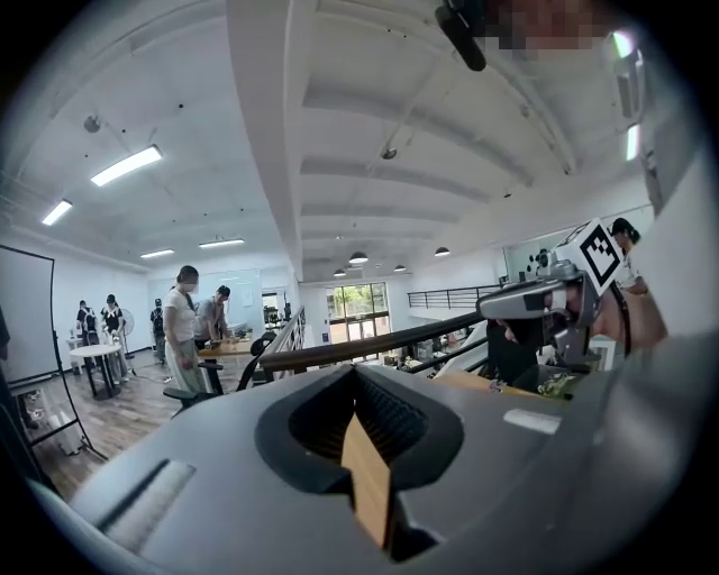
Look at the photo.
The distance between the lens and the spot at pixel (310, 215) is 422.0 cm.
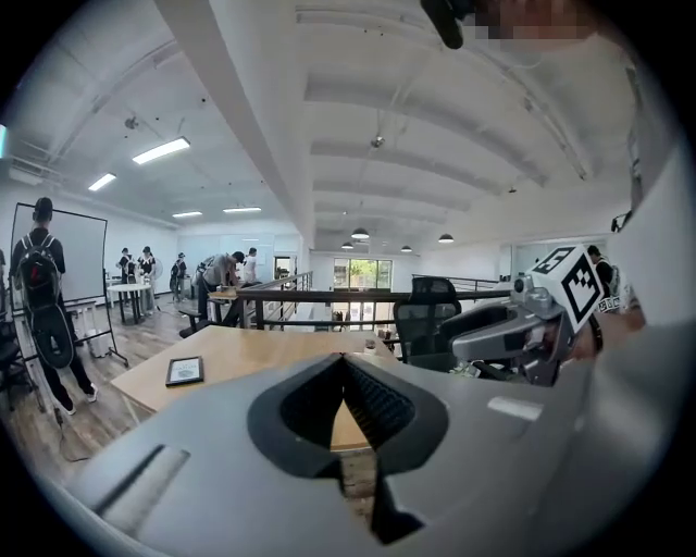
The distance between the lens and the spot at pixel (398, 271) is 696.2 cm.
